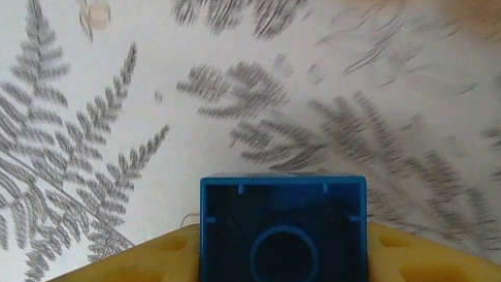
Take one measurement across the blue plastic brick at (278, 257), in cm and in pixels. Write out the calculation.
Real size ≈ 3.1 cm
Edge pixels: (201, 257), (366, 257)
Size in pixels = 366 - 201 = 165 px
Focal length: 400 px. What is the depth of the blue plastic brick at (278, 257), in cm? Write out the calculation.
Distance = focal length * real size / size in pixels = 400 * 3.1 / 165 = 7.5 cm
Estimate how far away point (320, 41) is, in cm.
12.8
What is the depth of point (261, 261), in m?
0.08
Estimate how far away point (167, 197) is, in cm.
11.9
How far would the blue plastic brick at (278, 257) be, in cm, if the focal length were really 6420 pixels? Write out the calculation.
Distance = focal length * real size / size in pixels = 6420 * 3.1 / 165 = 120.6 cm
